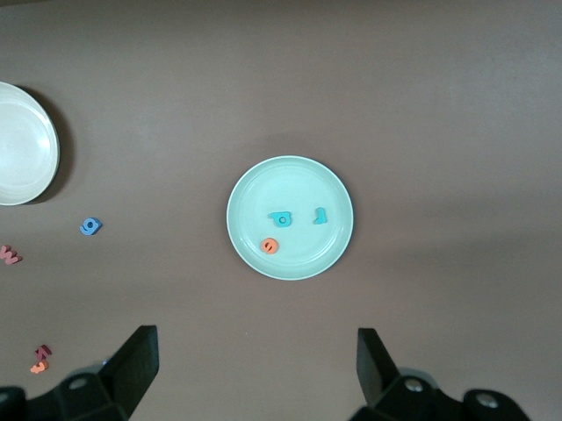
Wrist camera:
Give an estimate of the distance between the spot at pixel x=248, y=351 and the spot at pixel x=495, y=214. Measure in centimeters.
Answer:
47.4 cm
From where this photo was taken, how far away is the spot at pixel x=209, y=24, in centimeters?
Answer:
51.6 cm
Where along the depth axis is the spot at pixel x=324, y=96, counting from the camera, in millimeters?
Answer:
521 mm
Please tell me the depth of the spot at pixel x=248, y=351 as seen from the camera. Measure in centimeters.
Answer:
60.7 cm
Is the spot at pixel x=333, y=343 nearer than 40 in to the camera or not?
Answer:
yes
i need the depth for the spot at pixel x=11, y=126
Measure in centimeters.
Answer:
55.5 cm
